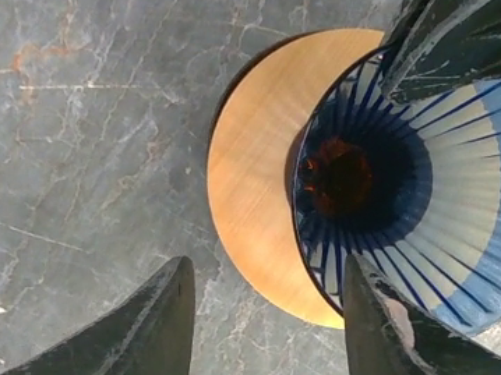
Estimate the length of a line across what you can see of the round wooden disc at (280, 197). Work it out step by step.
Real size ≈ 10.4 cm
Opposite edges: (267, 298), (303, 36)
Apparent size = √((303 − 267)² + (298 − 36)²) = 264 px
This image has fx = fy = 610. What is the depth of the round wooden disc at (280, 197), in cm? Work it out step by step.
Distance from the camera = focal length × real size / apparent size = 610 × 10.4 / 264 = 24.0 cm
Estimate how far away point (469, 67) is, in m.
0.178
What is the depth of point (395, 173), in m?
0.235
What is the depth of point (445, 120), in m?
0.218
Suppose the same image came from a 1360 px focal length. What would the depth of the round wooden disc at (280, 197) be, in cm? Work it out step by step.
Distance from the camera = focal length × real size / apparent size = 1360 × 10.4 / 264 = 53.6 cm
